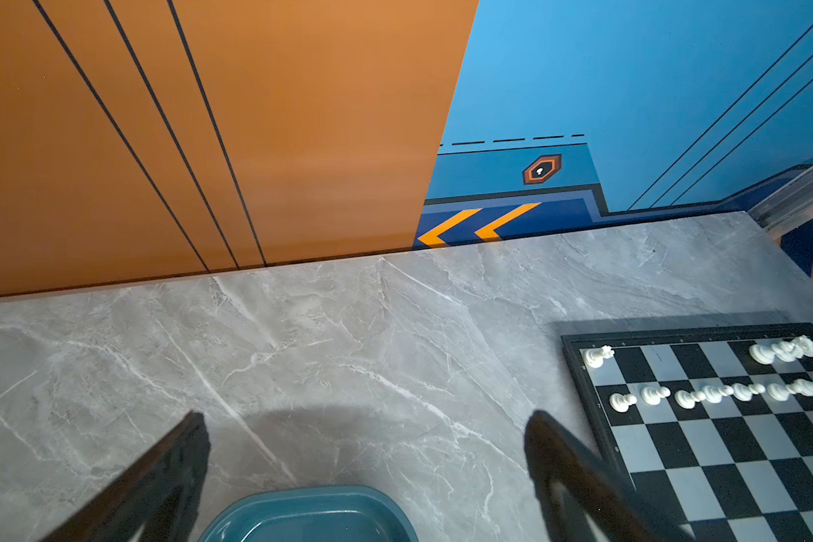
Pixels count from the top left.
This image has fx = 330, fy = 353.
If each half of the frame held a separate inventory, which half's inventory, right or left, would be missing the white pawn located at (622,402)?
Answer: left
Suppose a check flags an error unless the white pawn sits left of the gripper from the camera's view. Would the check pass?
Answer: no
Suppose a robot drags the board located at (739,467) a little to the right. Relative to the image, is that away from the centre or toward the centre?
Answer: away from the centre
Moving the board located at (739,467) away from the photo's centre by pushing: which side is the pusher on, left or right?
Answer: left
